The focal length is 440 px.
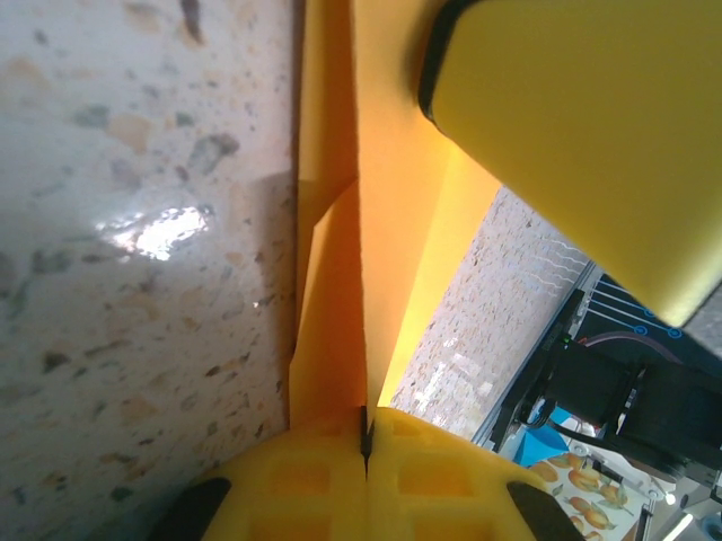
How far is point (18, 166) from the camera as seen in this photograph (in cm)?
3.2

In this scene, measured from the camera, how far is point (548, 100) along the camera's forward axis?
47 millimetres

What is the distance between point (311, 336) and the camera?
0.070 m

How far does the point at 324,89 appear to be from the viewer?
0.167 ft

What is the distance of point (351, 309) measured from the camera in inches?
2.86

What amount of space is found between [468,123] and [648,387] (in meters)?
0.383

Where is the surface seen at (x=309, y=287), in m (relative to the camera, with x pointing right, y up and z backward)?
(-0.007, -0.003, -0.064)

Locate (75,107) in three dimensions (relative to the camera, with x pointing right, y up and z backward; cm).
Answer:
(-2.2, 1.2, -3.3)

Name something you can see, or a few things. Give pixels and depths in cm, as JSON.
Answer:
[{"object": "paper", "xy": [333, 271], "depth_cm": 6.6}]

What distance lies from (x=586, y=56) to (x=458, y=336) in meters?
0.117

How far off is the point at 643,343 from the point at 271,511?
0.721m

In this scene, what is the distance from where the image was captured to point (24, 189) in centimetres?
3.2

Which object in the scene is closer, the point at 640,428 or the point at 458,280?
the point at 458,280

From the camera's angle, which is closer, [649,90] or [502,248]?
[649,90]

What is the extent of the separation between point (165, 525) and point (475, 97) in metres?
0.063

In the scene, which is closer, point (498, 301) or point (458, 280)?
point (458, 280)

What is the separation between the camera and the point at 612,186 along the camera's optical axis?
47 millimetres

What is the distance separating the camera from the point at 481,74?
0.165ft
